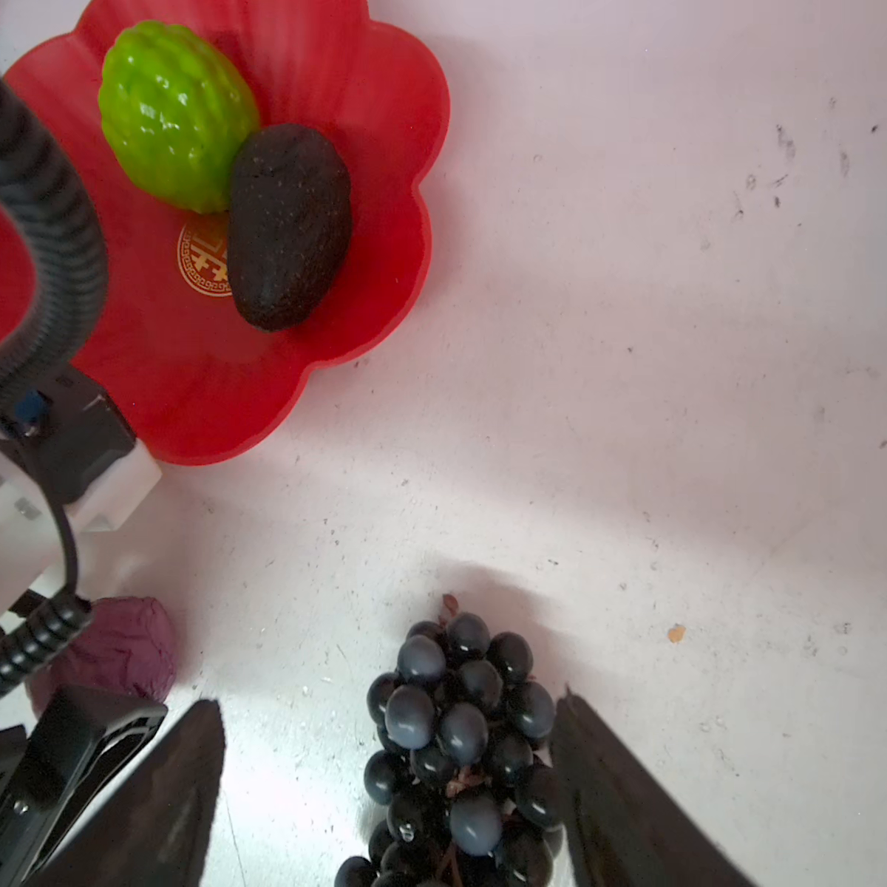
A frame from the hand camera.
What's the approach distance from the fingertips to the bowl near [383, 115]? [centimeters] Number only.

22.5

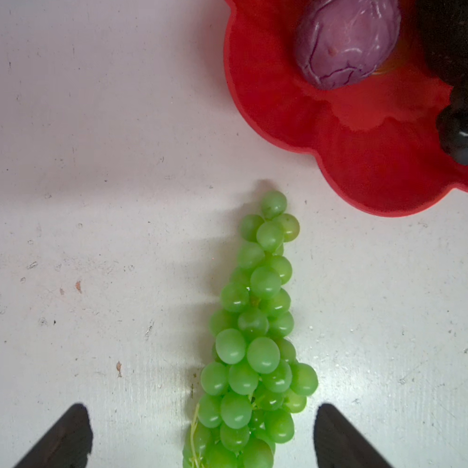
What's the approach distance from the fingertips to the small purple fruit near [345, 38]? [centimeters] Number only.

14.7

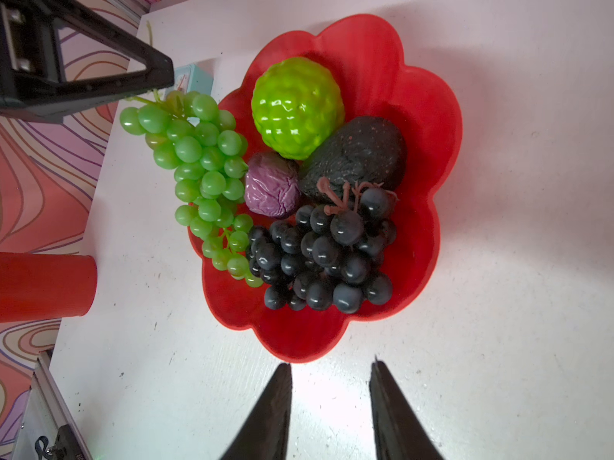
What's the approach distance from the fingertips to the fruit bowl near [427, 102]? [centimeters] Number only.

12.7

